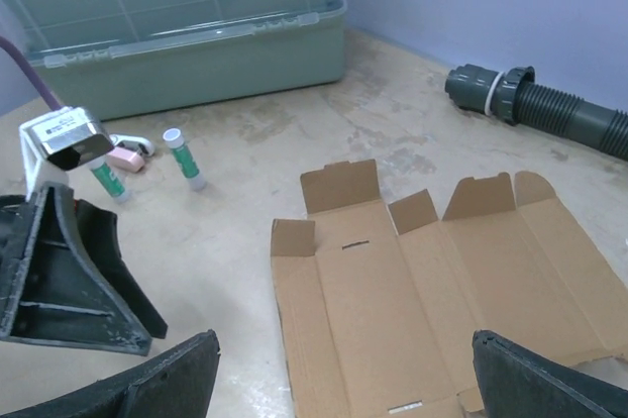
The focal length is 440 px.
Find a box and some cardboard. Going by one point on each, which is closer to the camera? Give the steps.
Box: pixel (130, 58), depth: about 55.5 cm
Cardboard: pixel (398, 278), depth: about 44.6 cm
Compare the depths: 44.6 < 55.5
Closer: cardboard
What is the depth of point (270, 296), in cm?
44.7
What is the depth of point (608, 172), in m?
0.504
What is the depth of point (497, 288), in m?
0.429
